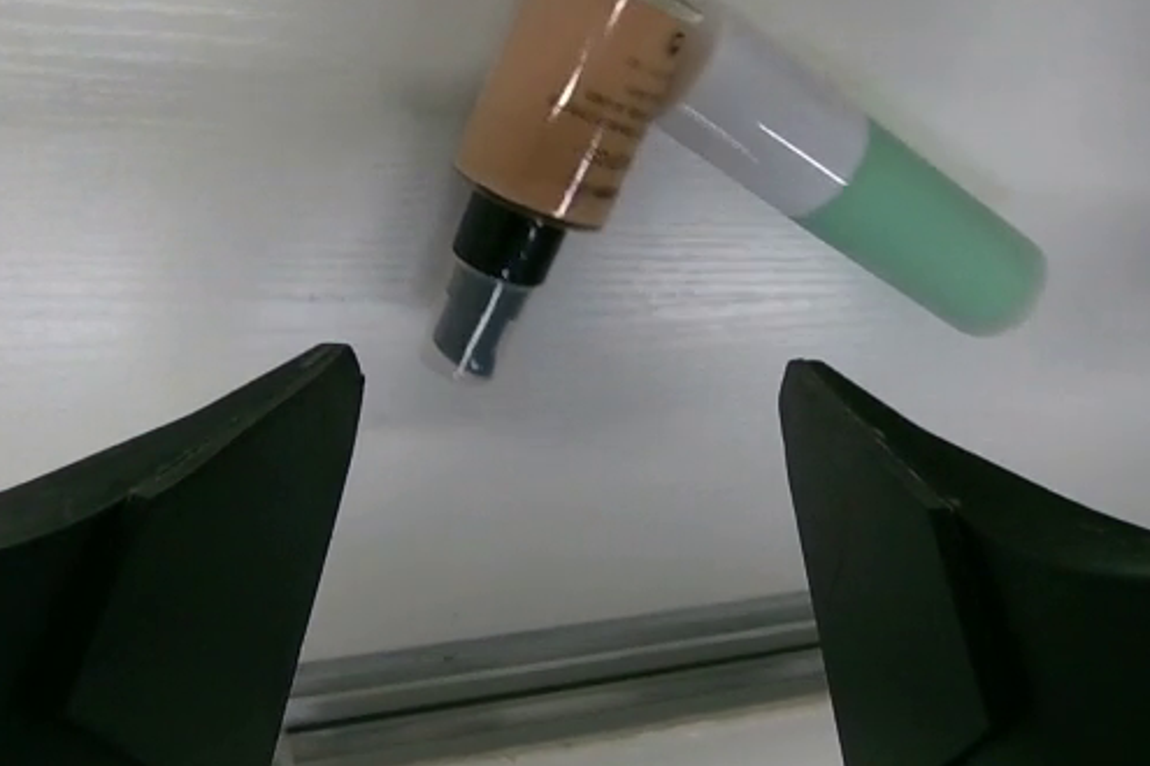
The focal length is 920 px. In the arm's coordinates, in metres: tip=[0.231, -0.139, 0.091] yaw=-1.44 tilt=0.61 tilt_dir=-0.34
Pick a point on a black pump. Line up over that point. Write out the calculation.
Black pump: pixel (507, 240)
Going straight down, the gripper lands at: (501, 267)
Gap right in the picture: about 0.002 m
Gap up in the picture: about 0.006 m
Picture right, in the arm's axes = (cos(yaw), sin(yaw)) = (cos(-1.44), sin(-1.44)) = (0.130, -0.991)
Picture up, in the arm's axes = (-sin(yaw), cos(yaw)) = (0.991, 0.130)
Move = gap right * picture right + gap up * picture up = 0.002 * (0.130, -0.991) + 0.006 * (0.991, 0.130) = (0.006, -0.001) m
Goal = tip + move = (0.231, -0.139) + (0.006, -0.001) = (0.237, -0.140) m
Length of the move = sqrt(0.006^2 + (-0.001)^2) = 0.006 m
Lined up already (within 0.02 m)? 0.006 < 0.02, so yes
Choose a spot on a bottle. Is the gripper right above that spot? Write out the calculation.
Bottle: pixel (575, 98)
Going straight down, the gripper lands at: (501, 267)
Gap right in the picture: about 0.014 m
Gap up in the picture: about 0.037 m
Picture right, in the arm's axes = (cos(yaw), sin(yaw)) = (cos(-1.44), sin(-1.44)) = (0.130, -0.991)
Picture up, in the arm's axes = (-sin(yaw), cos(yaw)) = (0.991, 0.130)
Move = gap right * picture right + gap up * picture up = 0.014 * (0.130, -0.991) + 0.037 * (0.991, 0.130) = (0.038, -0.009) m
Goal = tip + move = (0.231, -0.139) + (0.038, -0.009) = (0.269, -0.148) m
Length of the move = sqrt(0.038^2 + (-0.009)^2) = 0.039 m
Lined up (within 0.02 m)? 0.039 >= 0.02, so no
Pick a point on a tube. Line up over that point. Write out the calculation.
Tube: pixel (881, 203)
Going straight down, the gripper lands at: (501, 267)
Gap right in the picture: about 0.090 m
Gap up in the picture: about 0.008 m
Picture right, in the arm's axes = (cos(yaw), sin(yaw)) = (cos(-1.44), sin(-1.44)) = (0.130, -0.991)
Picture up, in the arm's axes = (-sin(yaw), cos(yaw)) = (0.991, 0.130)
Move = gap right * picture right + gap up * picture up = 0.090 * (0.130, -0.991) + 0.008 * (0.991, 0.130) = (0.020, -0.088) m
Goal = tip + move = (0.231, -0.139) + (0.020, -0.088) = (0.251, -0.227) m
Length of the move = sqrt(0.020^2 + (-0.088)^2) = 0.090 m
Lined up already (within 0.02 m)? 0.090 >= 0.02, so no
